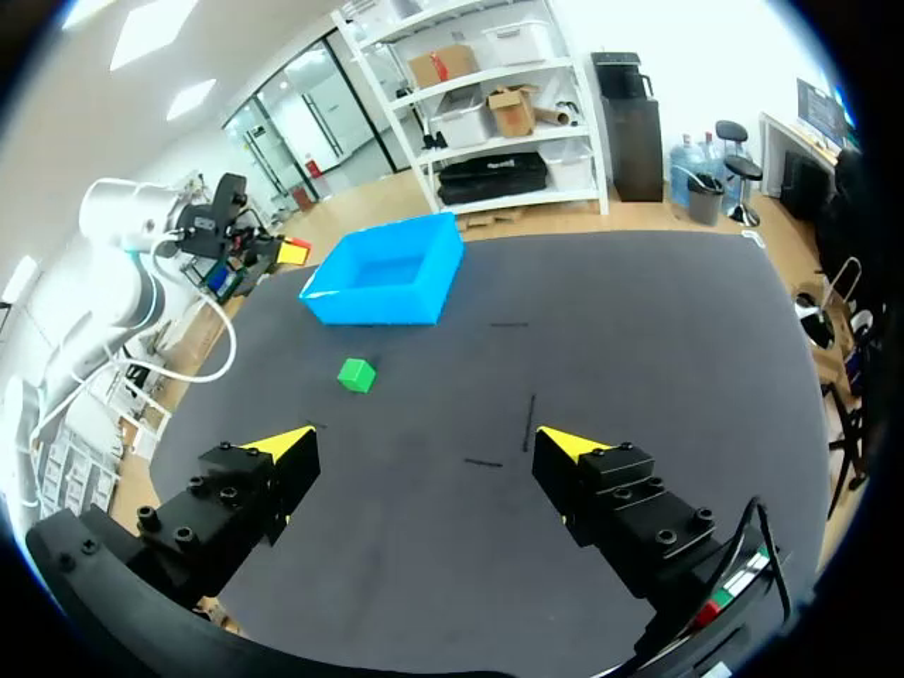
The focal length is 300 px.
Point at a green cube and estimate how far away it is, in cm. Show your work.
Pixel: (355, 373)
Opposite edges: (342, 367), (373, 382)
Size in the image = √((373 - 342)² + (382 - 367)²) = 34 px
True size ≈ 4.2 cm
Depth = focal length × true size / size in the image = 300 × 4.2 / 34 = 37.1 cm
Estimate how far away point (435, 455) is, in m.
0.28
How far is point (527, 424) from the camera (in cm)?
26.0
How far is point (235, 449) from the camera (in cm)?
7.2
